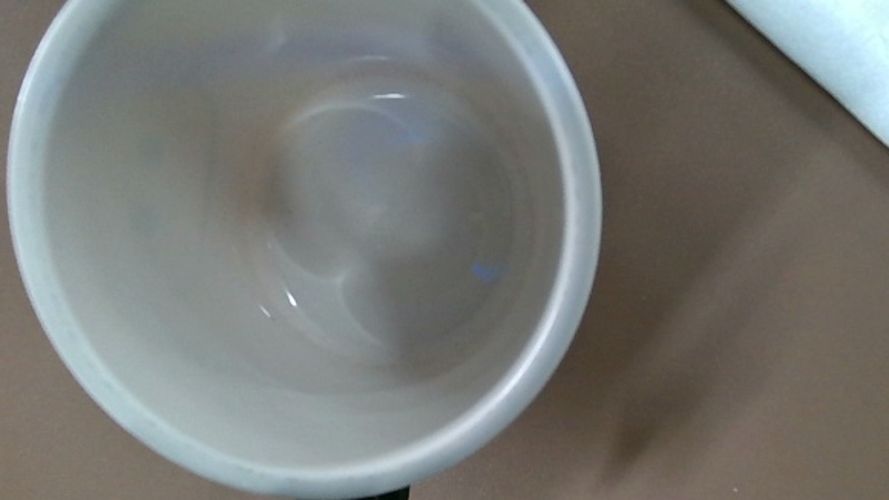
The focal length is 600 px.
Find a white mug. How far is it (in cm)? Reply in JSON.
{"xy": [296, 212], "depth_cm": 17.5}
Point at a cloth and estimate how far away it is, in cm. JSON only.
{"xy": [872, 60], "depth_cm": 17.4}
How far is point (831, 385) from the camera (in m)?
0.188
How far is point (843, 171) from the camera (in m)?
0.179
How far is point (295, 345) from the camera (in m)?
0.163
